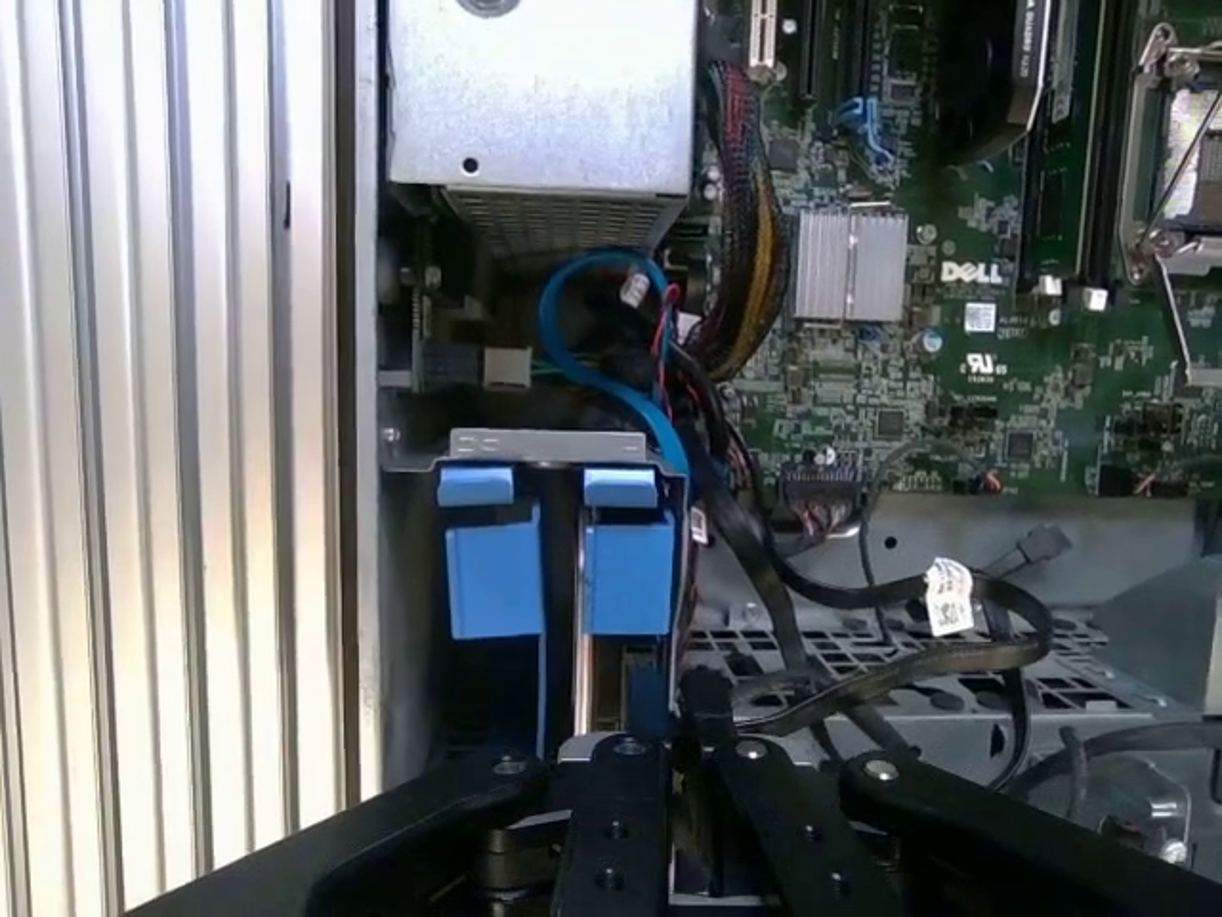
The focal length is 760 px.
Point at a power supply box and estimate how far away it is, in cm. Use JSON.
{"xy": [541, 96], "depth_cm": 15.2}
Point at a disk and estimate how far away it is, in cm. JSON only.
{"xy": [627, 579], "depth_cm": 17.4}
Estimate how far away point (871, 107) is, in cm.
28.1
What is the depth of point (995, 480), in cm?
31.6
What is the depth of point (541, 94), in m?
0.152
